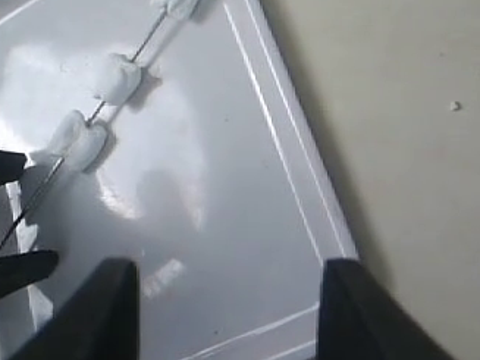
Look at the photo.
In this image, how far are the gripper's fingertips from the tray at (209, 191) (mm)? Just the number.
228
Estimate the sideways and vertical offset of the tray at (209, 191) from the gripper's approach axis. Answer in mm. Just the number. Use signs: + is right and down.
-9, 83
